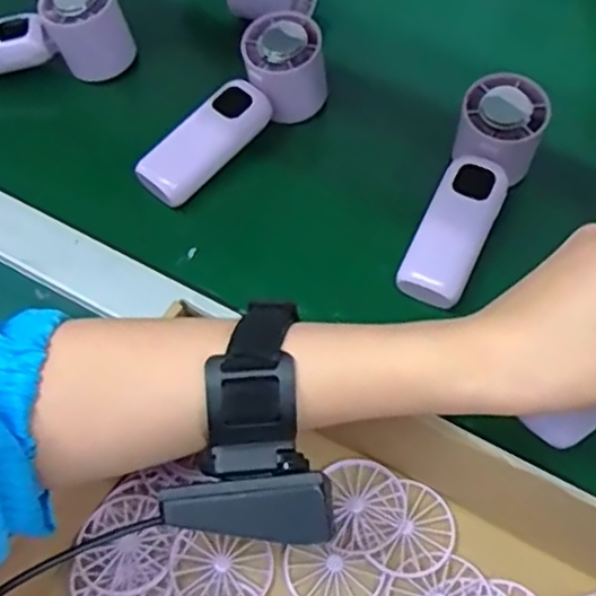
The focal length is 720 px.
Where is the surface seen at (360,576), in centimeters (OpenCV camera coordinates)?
(3.1, 14.0, 35.7)

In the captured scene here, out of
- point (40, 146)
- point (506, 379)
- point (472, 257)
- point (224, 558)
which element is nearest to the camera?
point (506, 379)

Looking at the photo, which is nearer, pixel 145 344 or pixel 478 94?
pixel 145 344

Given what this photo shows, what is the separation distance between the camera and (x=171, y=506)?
29.6cm

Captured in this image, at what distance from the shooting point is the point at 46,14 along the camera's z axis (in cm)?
51.6

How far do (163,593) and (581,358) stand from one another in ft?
0.735

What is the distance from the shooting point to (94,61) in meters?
0.533

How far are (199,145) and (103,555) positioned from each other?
10.38 inches

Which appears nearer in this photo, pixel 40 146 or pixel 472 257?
pixel 472 257

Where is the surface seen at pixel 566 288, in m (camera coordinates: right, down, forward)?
(0.105, -0.004, 0.280)

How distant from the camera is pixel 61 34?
0.516m

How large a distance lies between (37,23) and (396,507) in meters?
0.416

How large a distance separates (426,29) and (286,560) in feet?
1.955

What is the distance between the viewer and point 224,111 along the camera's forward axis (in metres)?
0.487

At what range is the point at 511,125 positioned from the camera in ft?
1.484

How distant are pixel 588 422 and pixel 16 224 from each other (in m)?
0.362

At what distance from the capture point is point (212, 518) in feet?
0.971

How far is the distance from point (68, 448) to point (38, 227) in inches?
9.22

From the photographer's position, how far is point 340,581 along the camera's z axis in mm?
356

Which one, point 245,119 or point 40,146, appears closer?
point 245,119

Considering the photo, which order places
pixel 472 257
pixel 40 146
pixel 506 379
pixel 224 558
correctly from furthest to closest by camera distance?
1. pixel 40 146
2. pixel 472 257
3. pixel 224 558
4. pixel 506 379

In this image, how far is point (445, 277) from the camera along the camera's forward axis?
1.449ft

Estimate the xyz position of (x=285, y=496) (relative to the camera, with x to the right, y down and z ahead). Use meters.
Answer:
(-0.005, 0.080, 0.287)
